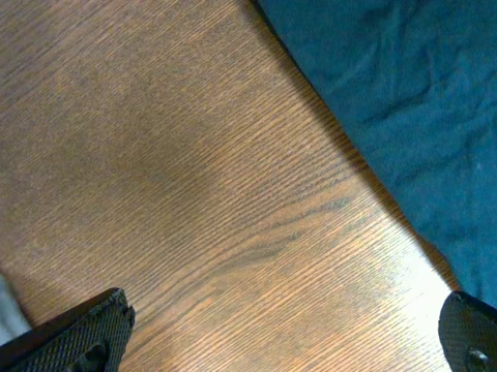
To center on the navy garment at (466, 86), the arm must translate right.
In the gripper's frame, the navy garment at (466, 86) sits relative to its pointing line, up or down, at 0.044 metres up.
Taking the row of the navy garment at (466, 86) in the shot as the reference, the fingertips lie below it.
